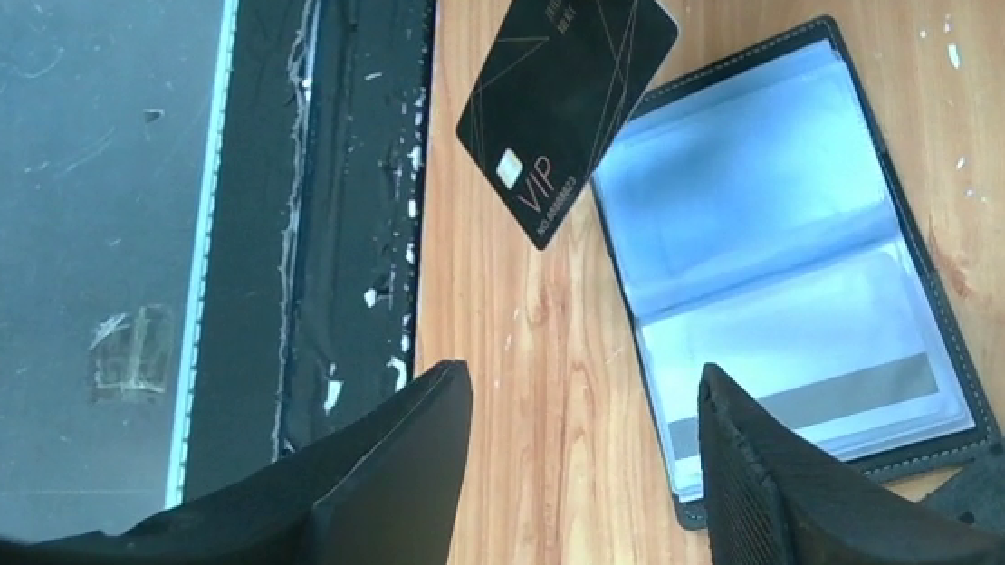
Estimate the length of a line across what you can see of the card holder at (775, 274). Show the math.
True size ≈ 10.1 cm
Opposite edges: (636, 340), (917, 229)
Size in the image = √((917 - 636)² + (340 - 229)²) = 302 px
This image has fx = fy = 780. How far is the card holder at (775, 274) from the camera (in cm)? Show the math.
Depth = focal length · true size / size in the image = 780 · 10.1 / 302 = 26.1 cm
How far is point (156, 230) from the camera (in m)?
0.39
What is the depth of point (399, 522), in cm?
9.9
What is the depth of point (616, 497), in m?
0.28
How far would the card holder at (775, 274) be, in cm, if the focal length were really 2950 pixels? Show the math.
Depth = focal length · true size / size in the image = 2950 · 10.1 / 302 = 98.7 cm
